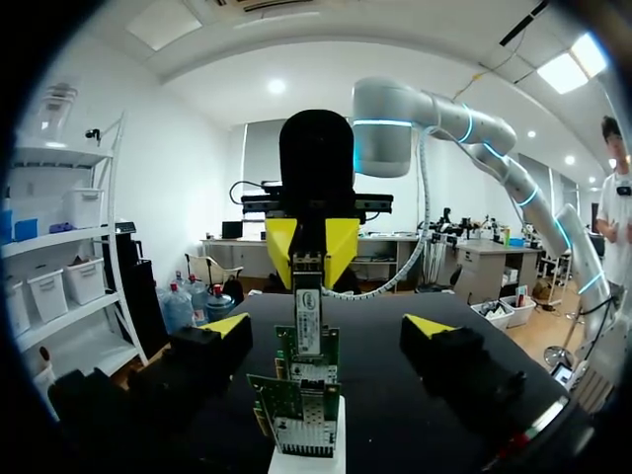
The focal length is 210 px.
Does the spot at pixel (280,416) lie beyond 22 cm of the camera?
no

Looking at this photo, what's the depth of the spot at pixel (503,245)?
It's about 174.5 cm away.

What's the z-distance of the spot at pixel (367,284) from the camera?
The depth is 283.3 cm.

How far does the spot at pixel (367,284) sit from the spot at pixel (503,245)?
About 190.2 cm, straight-line.

